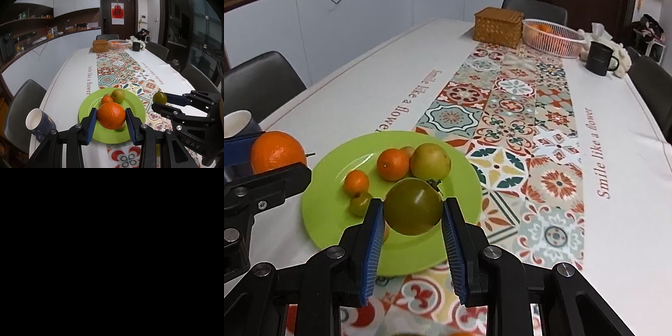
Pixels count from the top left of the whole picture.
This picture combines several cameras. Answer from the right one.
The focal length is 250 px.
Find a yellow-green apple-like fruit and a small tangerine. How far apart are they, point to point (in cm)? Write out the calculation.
Yellow-green apple-like fruit: pixel (430, 161), depth ≈ 29.2 cm
Small tangerine: pixel (393, 164), depth ≈ 29.9 cm
Difference in the image plane ≈ 4.4 cm
Depth difference = 29.9 - 29.2 = 0.7 cm
Total distance = √(difference in the image plane² + depth difference²) = √(4.4² + 0.7²) = 4.5 cm
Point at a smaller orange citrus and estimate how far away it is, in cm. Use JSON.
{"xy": [356, 182], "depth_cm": 28.7}
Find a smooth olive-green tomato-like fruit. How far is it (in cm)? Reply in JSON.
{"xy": [414, 205], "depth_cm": 10.4}
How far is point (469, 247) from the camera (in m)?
0.08
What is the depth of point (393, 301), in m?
0.20
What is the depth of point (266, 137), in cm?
13.3
